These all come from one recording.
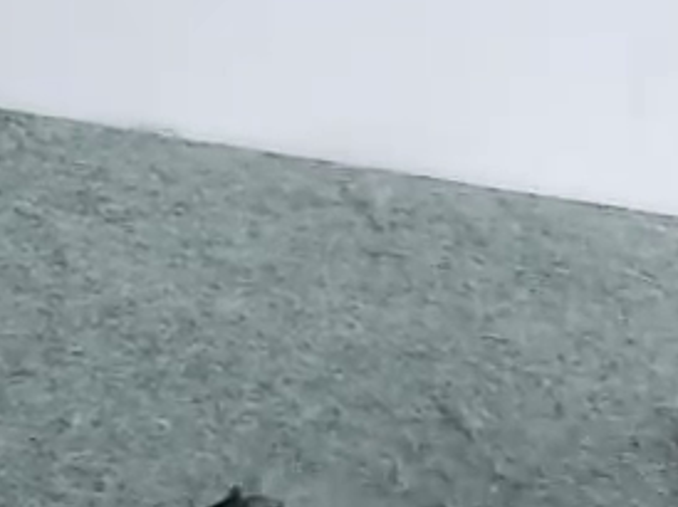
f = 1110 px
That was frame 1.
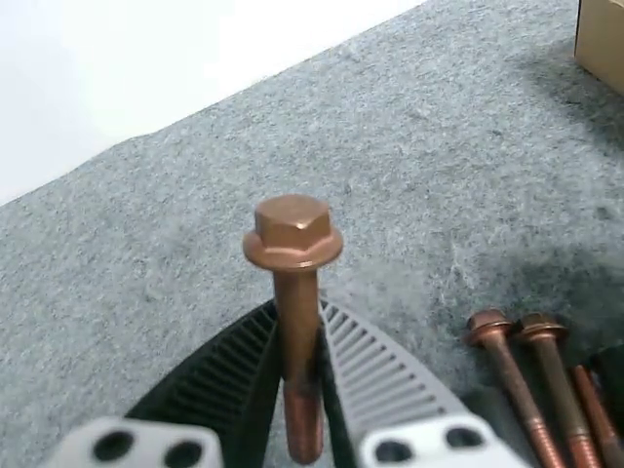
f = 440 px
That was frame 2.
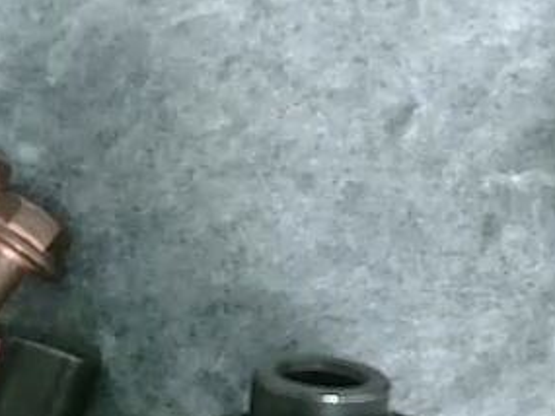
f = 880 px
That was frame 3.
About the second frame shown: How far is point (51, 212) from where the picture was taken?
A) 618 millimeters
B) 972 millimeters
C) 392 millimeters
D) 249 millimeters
C)
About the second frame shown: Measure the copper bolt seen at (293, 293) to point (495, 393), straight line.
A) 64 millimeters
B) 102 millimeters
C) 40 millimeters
B)
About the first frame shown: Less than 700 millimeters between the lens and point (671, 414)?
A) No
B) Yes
B)
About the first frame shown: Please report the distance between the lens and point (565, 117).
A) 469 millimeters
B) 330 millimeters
A)
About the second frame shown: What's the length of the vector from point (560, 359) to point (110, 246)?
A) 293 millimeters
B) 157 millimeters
A)
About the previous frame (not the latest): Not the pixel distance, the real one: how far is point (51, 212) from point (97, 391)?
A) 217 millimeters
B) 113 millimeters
A)
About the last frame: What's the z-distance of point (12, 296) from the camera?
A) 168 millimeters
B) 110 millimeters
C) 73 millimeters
A)
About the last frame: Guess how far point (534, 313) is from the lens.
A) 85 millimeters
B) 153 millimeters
B)
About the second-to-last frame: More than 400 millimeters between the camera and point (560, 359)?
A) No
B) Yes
A)
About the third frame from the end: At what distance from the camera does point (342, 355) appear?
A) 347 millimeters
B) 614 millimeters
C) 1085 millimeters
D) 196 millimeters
A)
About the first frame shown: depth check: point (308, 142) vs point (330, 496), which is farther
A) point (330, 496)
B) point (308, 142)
B)
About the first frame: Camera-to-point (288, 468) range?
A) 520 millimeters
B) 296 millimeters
B)
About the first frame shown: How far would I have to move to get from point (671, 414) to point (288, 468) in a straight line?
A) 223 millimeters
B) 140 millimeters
B)
